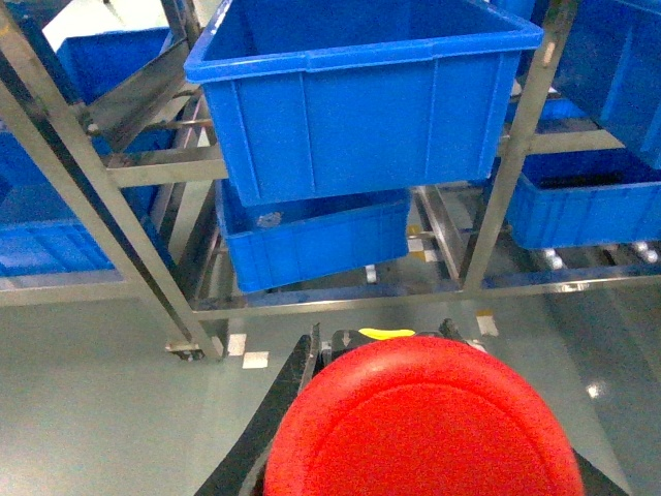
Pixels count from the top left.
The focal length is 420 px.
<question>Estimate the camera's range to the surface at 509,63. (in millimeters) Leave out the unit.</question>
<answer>421</answer>
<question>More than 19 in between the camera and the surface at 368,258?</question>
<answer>yes</answer>
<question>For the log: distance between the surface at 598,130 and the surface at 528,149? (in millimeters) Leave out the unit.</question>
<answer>97</answer>
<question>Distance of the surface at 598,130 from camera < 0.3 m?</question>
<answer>no</answer>
